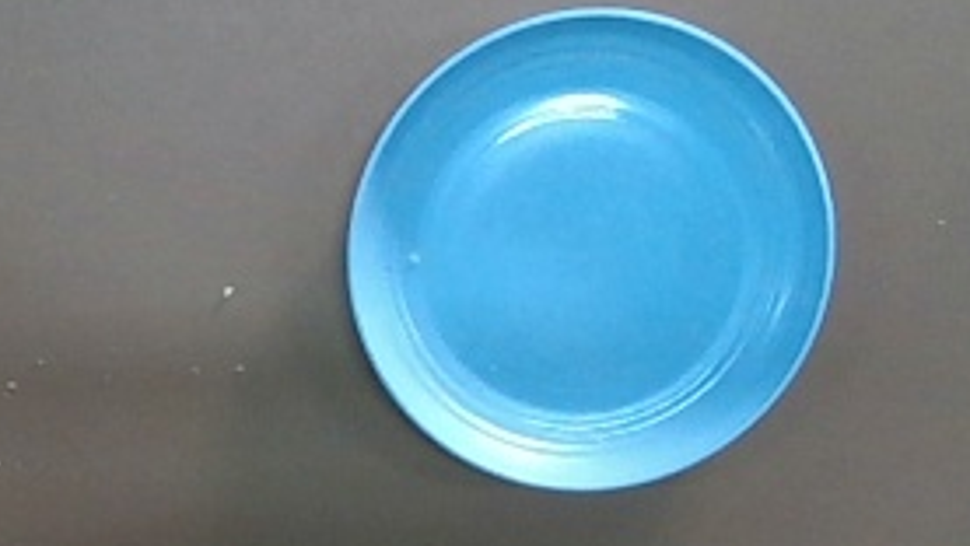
- Do you know how wide the blue plate is? In m, please. Number only.
= 0.198
- What depth would a depth sensor at the camera report for the blue plate? In m, please. Number only.
= 0.568
